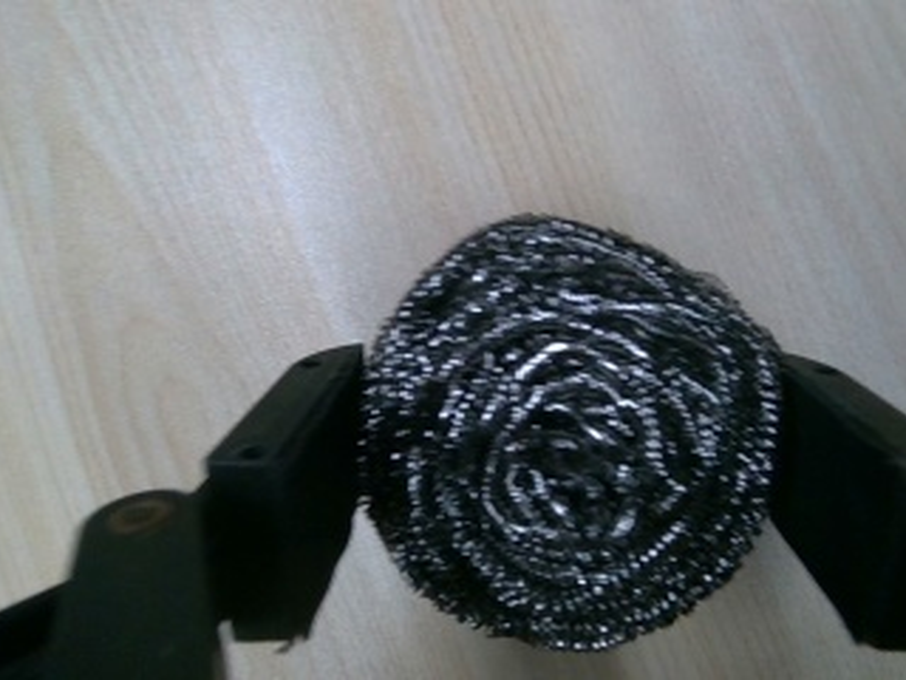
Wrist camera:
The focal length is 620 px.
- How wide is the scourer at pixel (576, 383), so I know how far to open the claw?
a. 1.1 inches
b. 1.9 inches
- b. 1.9 inches
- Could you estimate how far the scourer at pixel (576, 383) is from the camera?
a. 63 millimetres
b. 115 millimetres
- a. 63 millimetres
